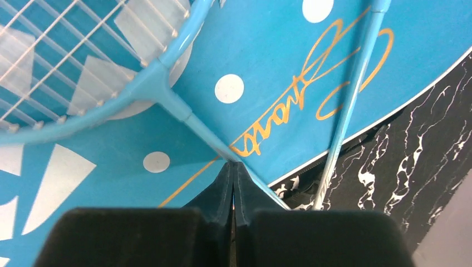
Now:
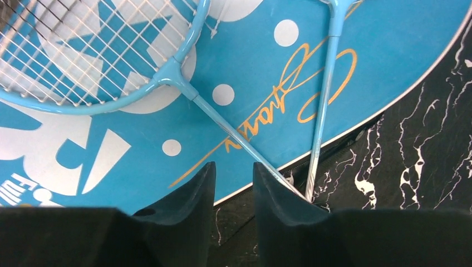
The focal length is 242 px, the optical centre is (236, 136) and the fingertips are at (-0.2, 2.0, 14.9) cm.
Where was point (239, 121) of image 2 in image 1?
[248, 122]
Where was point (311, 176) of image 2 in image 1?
[327, 178]
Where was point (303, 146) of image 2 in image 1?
[318, 146]
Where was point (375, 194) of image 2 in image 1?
[374, 185]
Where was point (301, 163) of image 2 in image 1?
[314, 165]
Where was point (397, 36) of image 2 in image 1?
[442, 13]
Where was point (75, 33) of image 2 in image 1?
out of view
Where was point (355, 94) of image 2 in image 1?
[384, 84]
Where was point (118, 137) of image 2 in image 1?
[76, 155]
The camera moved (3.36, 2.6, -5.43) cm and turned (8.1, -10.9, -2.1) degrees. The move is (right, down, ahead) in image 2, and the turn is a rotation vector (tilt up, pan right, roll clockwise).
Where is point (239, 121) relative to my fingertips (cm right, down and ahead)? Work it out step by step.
In image 1: (248, 122)
Lens distortion: small
Corrected for the turn = (248, 122) rotated by (-8.1, 10.9, 2.1) degrees = (295, 158)
Shift in x = 295 - 239 = 56 px
Pixels from centre = 295 - 236 = 59 px
Depth = (focal length * move right - pixels from centre * move ahead) / shift = (242 * 3.36 - 59 * (-5.43)) / 56 = (813.12 - (-320.37)) / 56 = 1133.49 / 56 = 20.2 cm
Right of the camera = (x - centre x) * depth / focal length = (239 - 236) * 20.2 / 242 = 0.3 cm
Down from the camera = (y - centre y) * depth / focal length = (121 - 136) * 20.2 / 242 = -1.3 cm
Offset = (right, down, depth) - fingertips = (0.3, -1.3, 20.2) - (-0.2, 2.0, 14.9) = (0.5, -3.3, 5.3) cm
Would closing now pinch that exact spot? no
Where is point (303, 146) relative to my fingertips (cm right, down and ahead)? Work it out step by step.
In image 1: (318, 146)
Lens distortion: small
Corrected for the turn = (318, 146) rotated by (-8.1, 10.9, 2.1) degrees = (375, 188)
Shift in x = 375 - 303 = 72 px
Pixels from centre = 375 - 236 = 139 px
Depth = (focal length * move right - pixels from centre * move ahead) / shift = (242 * 3.36 - 139 * (-5.43)) / 72 = (813.12 - (-754.77)) / 72 = 1567.89 / 72 = 21.8 cm
Right of the camera = (x - centre x) * depth / focal length = (303 - 236) * 21.8 / 242 = 6.0 cm
Down from the camera = (y - centre y) * depth / focal length = (146 - 136) * 21.8 / 242 = 0.9 cm
Offset = (right, down, depth) - fingertips = (6.0, 0.9, 21.8) - (-0.2, 2.0, 14.9) = (6.2, -1.1, 6.9) cm
Would closing now pinch that exact spot? no
